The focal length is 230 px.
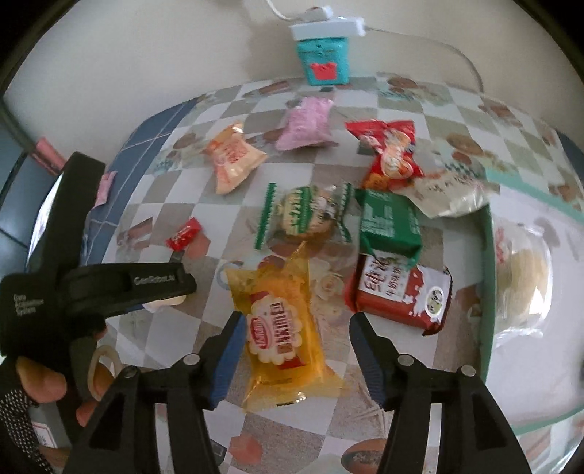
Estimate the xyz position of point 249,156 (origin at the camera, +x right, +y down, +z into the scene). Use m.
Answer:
(-0.048, -0.103, 0.211)

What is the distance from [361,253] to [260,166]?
6.48 inches

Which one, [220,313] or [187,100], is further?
[187,100]

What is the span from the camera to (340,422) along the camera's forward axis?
0.422 ft

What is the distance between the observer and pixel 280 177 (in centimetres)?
22.6

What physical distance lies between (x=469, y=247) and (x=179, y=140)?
0.452m

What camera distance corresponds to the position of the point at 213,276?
199 mm

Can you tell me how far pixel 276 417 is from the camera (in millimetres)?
140

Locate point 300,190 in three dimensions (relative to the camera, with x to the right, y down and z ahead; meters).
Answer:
(0.004, -0.057, 0.187)

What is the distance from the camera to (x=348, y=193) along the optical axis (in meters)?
0.189

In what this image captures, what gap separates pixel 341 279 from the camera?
17.1cm

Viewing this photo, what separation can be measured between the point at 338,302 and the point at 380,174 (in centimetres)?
11.0

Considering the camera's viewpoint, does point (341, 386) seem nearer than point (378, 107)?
Yes

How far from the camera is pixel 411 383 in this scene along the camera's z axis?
0.059 m

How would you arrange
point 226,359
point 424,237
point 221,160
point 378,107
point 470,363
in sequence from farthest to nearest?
point 378,107 → point 221,160 → point 424,237 → point 470,363 → point 226,359

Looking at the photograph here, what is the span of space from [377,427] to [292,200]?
0.639ft

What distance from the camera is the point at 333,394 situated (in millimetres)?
139
